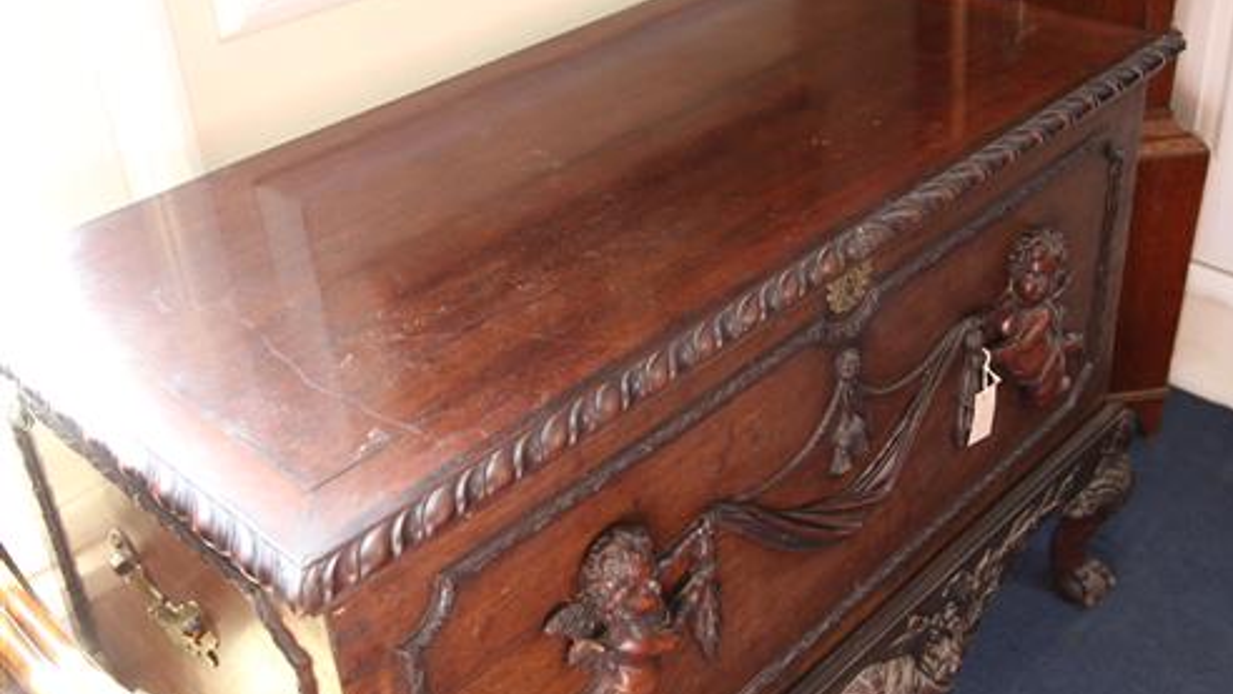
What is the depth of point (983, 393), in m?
1.191
